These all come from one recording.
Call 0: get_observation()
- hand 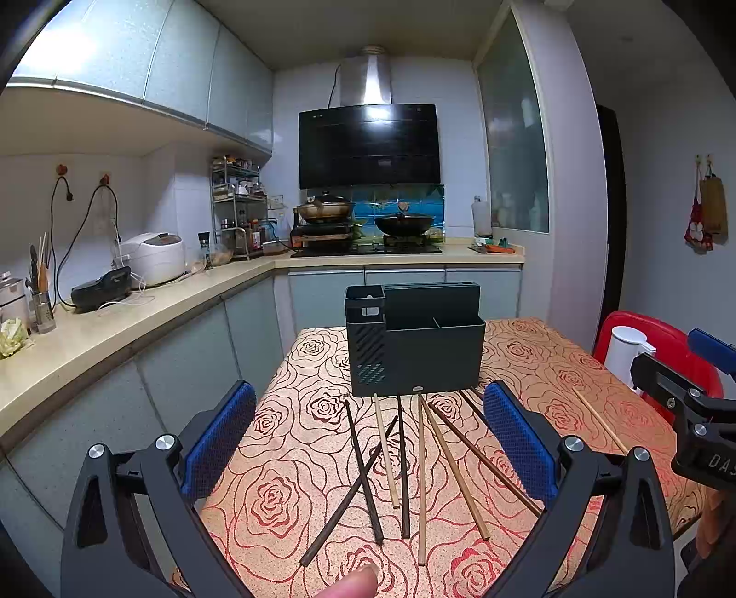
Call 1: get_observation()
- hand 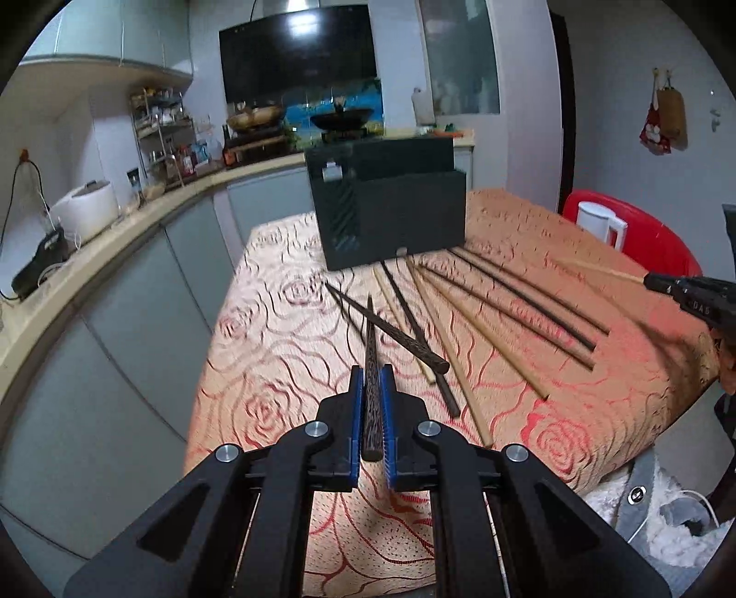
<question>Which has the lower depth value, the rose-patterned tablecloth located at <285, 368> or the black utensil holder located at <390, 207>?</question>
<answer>the rose-patterned tablecloth</answer>
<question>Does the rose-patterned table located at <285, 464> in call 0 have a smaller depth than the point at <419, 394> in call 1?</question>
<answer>no</answer>
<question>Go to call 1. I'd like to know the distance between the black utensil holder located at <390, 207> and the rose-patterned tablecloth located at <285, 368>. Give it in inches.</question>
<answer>approximately 9.2 inches</answer>
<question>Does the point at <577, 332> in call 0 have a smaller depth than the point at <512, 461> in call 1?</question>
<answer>no</answer>
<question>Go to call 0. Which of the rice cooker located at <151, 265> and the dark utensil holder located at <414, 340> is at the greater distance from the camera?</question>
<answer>the rice cooker</answer>
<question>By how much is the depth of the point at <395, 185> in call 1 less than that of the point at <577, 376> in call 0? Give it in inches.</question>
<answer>3.3 inches</answer>
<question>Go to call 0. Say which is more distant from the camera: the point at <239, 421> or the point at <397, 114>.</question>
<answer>the point at <397, 114></answer>
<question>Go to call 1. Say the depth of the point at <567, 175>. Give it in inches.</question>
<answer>approximately 69.6 inches</answer>
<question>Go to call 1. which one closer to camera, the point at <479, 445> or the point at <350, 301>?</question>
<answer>the point at <479, 445></answer>
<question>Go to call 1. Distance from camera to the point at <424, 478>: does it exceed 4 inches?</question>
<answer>no</answer>
